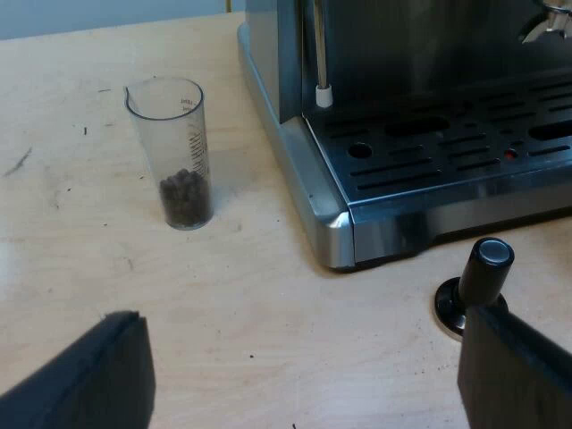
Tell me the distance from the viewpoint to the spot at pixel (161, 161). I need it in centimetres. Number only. 38.1
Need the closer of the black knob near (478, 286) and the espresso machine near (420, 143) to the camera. black knob
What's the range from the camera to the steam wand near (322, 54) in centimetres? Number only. 39.0
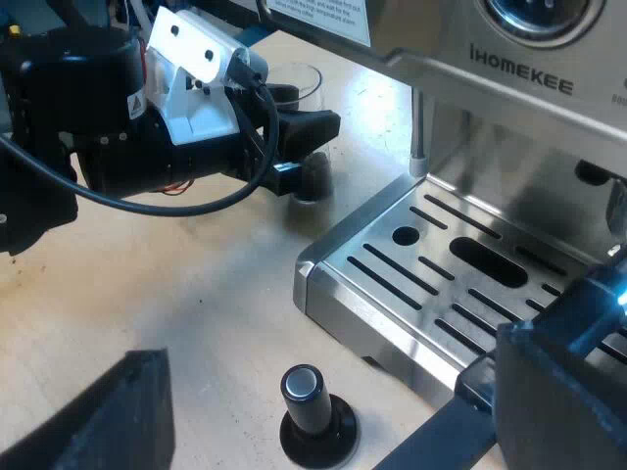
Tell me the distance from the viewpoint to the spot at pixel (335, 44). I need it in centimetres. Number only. 26.0
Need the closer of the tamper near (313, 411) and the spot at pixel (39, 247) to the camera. tamper near (313, 411)
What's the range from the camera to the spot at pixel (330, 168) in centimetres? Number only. 52.9
